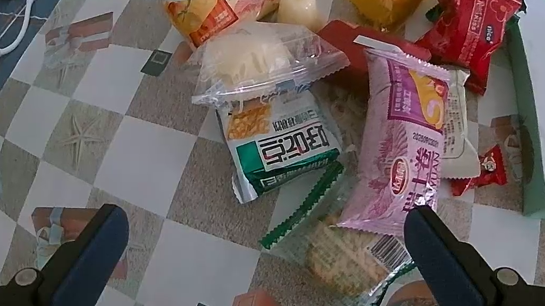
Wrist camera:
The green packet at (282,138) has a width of 65 mm.
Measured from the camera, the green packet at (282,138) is 191 mm away.
